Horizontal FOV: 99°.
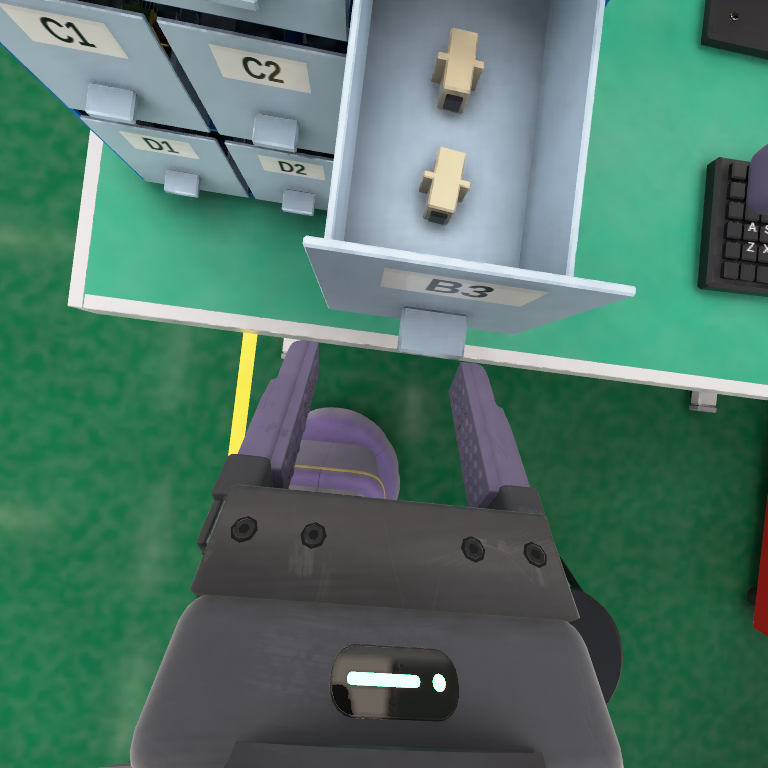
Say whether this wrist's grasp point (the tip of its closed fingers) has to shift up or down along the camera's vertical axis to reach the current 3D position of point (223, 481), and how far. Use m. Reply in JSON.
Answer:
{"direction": "down", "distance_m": 0.029}

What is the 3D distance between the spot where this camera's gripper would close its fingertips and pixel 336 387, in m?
0.994

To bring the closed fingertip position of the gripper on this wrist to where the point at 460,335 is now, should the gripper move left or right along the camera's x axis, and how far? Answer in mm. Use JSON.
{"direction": "right", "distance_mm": 30}

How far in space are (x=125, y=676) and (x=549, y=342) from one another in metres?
1.598

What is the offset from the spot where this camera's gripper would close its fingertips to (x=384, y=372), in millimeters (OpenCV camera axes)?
(0, -33, 993)

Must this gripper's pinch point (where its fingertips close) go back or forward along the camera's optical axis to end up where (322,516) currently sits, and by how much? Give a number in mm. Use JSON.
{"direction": "back", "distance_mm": 66}

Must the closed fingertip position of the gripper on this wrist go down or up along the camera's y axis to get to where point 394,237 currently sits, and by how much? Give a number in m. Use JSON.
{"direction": "up", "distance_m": 0.064}

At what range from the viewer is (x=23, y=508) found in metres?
1.032

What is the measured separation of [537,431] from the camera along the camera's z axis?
3.829 feet

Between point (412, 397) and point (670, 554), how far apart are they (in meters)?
1.140

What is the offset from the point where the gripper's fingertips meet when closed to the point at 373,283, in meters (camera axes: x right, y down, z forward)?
(-0.005, -0.028, -0.021)

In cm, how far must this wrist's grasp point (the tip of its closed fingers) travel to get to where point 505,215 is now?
10.2

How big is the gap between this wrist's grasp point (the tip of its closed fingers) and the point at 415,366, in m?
1.009

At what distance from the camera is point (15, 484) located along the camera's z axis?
103.0cm

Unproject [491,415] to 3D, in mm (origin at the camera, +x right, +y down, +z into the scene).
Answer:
(35, 10, 106)

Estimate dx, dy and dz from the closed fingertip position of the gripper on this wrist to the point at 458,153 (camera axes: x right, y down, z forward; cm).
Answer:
(3.2, -9.8, 1.6)

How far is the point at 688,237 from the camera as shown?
0.357 metres

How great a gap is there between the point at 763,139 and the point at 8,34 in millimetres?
665

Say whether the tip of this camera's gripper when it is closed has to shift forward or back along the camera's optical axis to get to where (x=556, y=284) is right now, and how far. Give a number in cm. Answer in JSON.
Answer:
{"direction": "back", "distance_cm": 3.9}

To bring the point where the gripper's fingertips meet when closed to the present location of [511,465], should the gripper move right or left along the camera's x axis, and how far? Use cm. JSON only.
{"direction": "right", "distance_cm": 3.5}
